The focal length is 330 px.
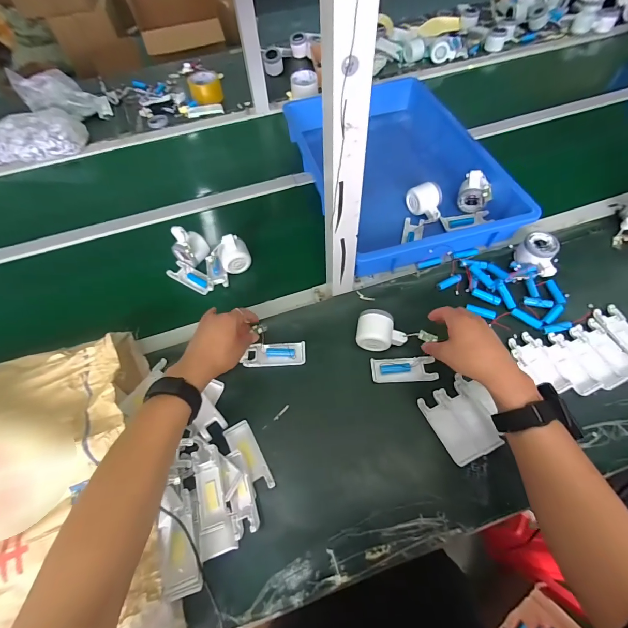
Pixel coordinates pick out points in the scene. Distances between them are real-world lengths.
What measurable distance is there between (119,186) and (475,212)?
52.27 inches

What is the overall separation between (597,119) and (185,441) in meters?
1.744

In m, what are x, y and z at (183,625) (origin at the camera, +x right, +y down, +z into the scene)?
(-0.157, 0.375, 0.396)

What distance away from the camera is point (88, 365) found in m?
0.508

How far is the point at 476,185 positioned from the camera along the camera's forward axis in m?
0.689

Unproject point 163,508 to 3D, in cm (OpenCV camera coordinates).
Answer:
(-19.3, 25.0, 42.3)

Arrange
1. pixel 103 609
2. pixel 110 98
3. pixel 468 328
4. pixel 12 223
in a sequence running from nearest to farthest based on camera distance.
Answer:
pixel 103 609 < pixel 468 328 < pixel 110 98 < pixel 12 223

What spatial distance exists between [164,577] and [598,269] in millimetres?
891

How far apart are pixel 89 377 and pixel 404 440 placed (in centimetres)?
48.1

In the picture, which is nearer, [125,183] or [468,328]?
[468,328]

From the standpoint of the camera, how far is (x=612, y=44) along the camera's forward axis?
1.290 m

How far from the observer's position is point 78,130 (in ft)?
3.104

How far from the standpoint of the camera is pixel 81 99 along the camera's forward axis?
103.7 cm

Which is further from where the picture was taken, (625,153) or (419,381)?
(625,153)

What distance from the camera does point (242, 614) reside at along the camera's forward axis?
0.406 meters

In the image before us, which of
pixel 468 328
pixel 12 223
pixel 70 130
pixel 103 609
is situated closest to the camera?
pixel 103 609

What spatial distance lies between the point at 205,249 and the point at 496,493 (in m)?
0.656

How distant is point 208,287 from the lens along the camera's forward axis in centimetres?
64.6

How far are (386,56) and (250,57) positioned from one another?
0.568 meters

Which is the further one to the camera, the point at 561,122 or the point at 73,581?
the point at 561,122

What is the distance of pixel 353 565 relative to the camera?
42.4 centimetres

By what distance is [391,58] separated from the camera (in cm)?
118.0

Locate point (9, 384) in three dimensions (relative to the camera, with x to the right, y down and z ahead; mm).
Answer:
(-449, 103, 484)
